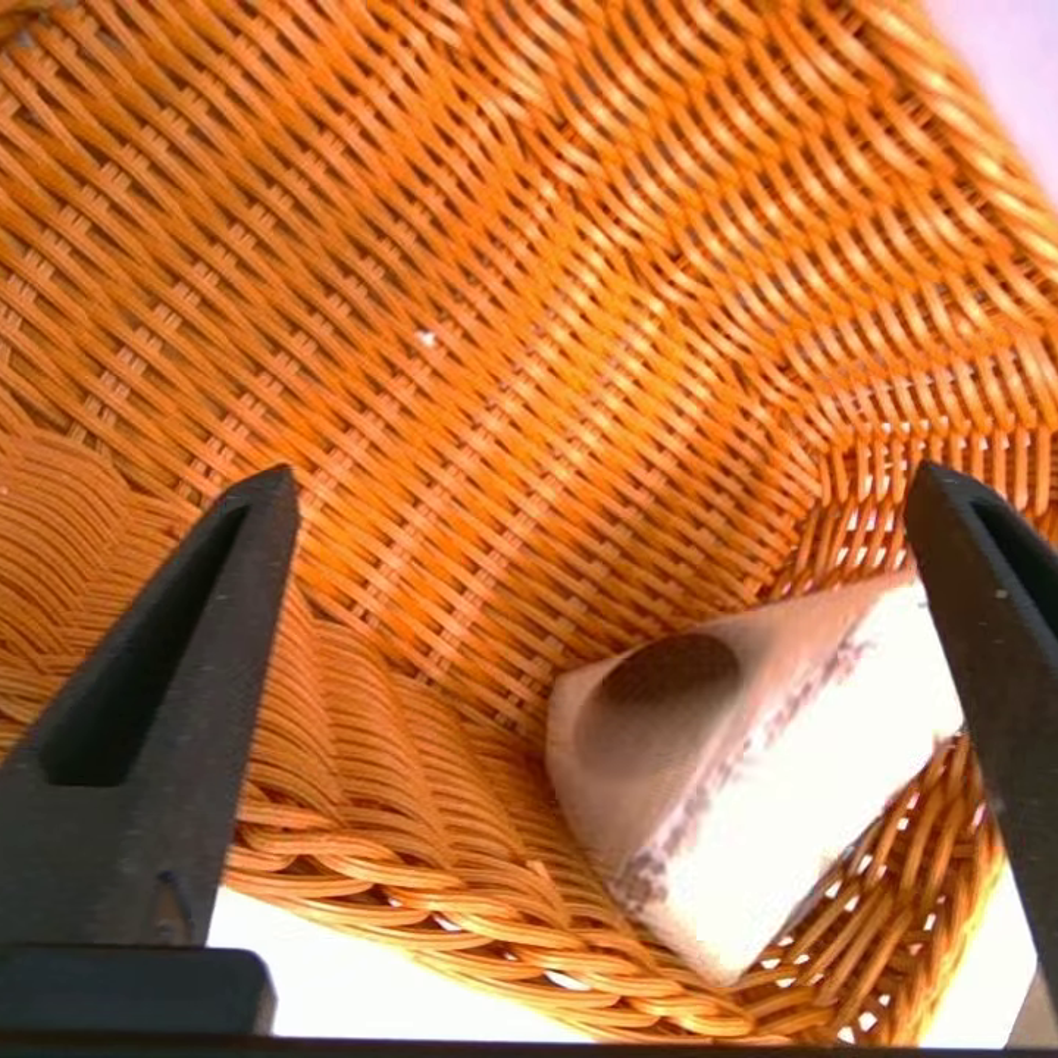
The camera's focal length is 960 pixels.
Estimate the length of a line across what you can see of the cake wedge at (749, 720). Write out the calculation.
Actual span ≈ 6.2 cm
Endpoints: (713, 621), (812, 893)
Span in pixels = √((812 - 713)² + (893 - 621)²) = 289 px
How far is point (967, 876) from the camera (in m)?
0.207
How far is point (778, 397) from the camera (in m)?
0.265
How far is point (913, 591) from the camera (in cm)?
20.8
